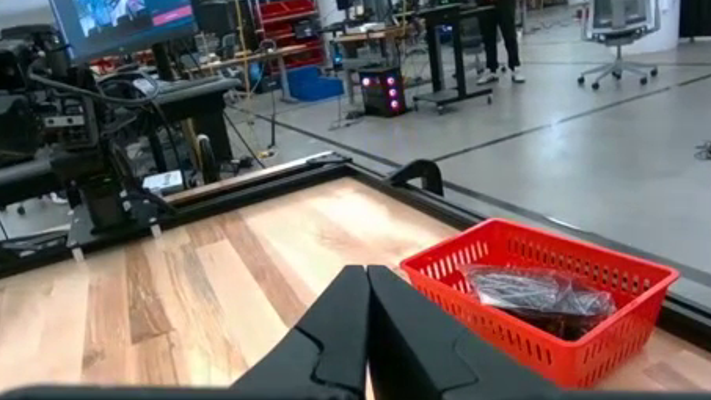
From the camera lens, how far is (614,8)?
4.672m

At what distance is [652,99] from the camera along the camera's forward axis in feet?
13.861

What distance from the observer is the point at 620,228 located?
243.9 cm

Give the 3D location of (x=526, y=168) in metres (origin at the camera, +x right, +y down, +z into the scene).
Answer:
(1.063, -0.197, 3.271)

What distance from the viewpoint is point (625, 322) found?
12.72 inches

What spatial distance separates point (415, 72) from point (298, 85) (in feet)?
4.438

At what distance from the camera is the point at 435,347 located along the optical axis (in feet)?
0.230

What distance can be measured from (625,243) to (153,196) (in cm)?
215.9

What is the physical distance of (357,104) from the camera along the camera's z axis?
5.548 meters

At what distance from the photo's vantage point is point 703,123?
3.549 m

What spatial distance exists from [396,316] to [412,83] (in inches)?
213.48

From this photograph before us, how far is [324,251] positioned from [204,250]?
0.165m

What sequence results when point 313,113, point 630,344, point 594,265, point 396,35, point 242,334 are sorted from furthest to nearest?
point 313,113 → point 396,35 → point 242,334 → point 594,265 → point 630,344

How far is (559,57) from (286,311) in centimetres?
620.7

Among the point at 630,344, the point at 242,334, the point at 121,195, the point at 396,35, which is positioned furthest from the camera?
the point at 396,35

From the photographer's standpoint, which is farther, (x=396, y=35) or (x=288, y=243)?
(x=396, y=35)

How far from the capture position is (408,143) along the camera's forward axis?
4.077 m

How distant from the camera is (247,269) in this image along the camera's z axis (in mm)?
568

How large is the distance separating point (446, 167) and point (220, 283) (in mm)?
3068

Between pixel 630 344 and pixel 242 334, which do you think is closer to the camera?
pixel 630 344

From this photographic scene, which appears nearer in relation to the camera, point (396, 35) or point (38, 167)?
point (38, 167)

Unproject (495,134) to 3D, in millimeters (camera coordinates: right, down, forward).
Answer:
(1064, -507, 4001)

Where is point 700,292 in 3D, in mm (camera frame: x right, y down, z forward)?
(1242, 335, 1924)
